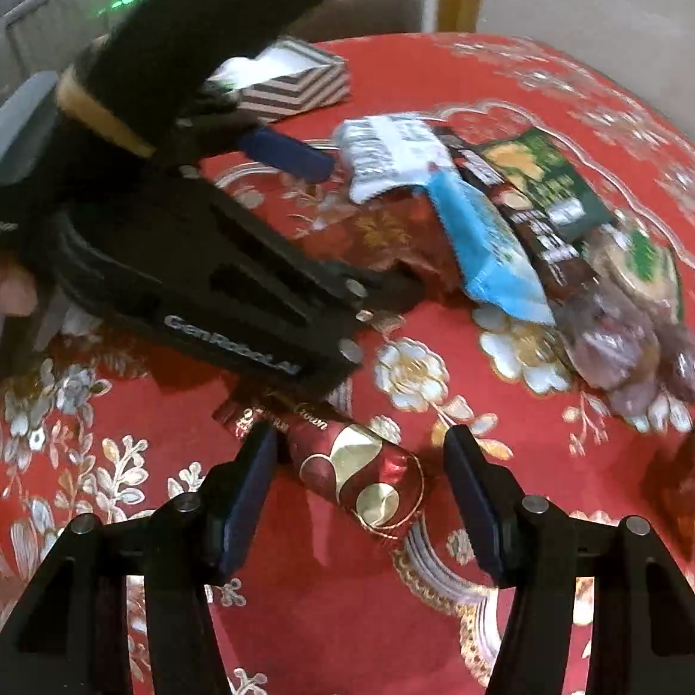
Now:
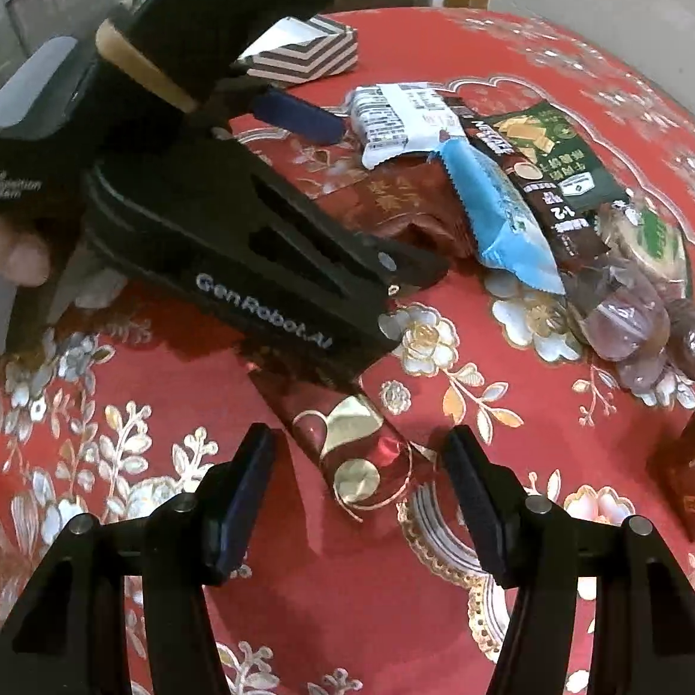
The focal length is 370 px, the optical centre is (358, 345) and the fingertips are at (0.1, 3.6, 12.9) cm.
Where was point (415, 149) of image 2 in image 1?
[403, 182]
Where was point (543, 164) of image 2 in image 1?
[532, 192]
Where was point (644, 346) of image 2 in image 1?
[633, 372]
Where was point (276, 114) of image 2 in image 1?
[260, 150]
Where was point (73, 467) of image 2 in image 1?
[71, 496]
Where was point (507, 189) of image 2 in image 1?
[494, 220]
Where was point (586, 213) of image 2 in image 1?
[575, 241]
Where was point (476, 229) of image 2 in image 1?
[461, 262]
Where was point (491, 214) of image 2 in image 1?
[476, 247]
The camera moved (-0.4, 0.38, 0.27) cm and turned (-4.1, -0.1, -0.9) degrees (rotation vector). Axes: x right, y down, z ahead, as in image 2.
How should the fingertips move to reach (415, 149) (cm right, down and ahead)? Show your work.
Match in image 1: (403, 182)
Lens distortion: too large to triangulate
Depth ≈ 16.4 cm
Right of the camera ≈ 2.8 cm
Down from the camera ≈ -9.7 cm
Offset = (right, down, depth) − fingertips = (2.8, -9.7, 16.4) − (0.1, 3.6, 12.9) = (2.7, -13.3, 3.5) cm
Would the fingertips close on that exact spot? no
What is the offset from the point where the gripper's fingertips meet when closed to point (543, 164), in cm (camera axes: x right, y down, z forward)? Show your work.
Match in image 1: (532, 192)
Lens distortion: too large to triangulate
Depth ≈ 17.1 cm
Right of the camera ≈ 10.4 cm
Down from the camera ≈ -10.2 cm
Offset = (right, down, depth) − fingertips = (10.4, -10.2, 17.1) − (0.1, 3.6, 12.9) = (10.3, -13.8, 4.2) cm
Would the fingertips close on that exact spot? no
